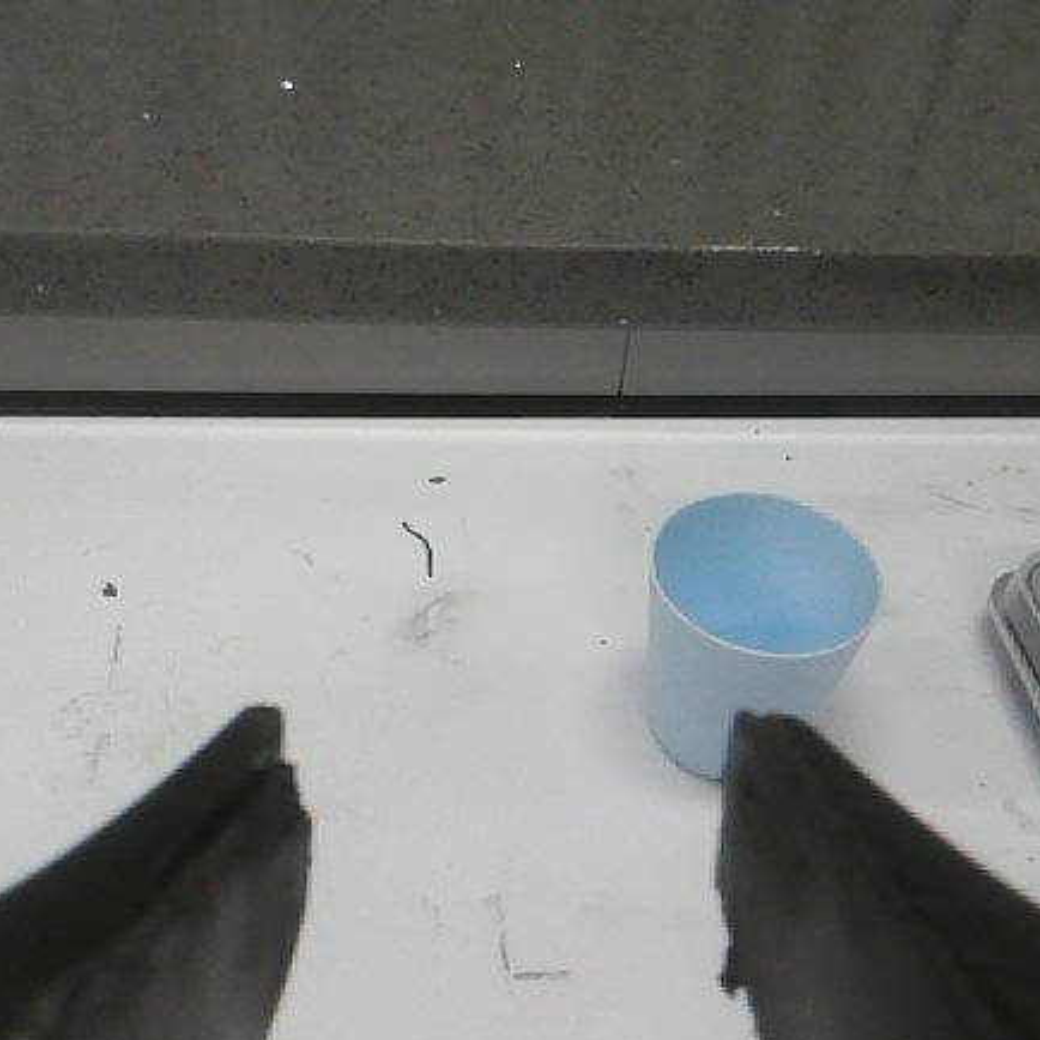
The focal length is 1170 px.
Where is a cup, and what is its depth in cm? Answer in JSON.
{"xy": [763, 588], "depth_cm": 42.9}
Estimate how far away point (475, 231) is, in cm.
50.7
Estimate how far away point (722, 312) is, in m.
0.534
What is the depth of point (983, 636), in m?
0.481
